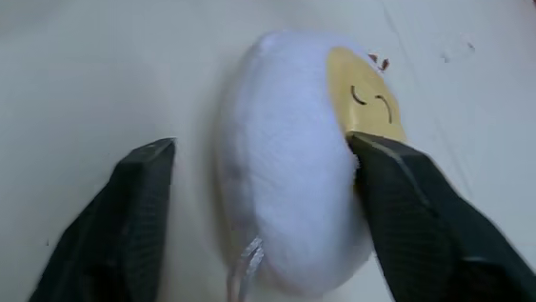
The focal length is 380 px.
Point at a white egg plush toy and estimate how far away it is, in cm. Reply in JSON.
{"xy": [306, 89], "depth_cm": 9.9}
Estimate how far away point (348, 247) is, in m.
0.092
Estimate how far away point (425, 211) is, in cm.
6.7
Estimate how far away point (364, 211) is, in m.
0.093
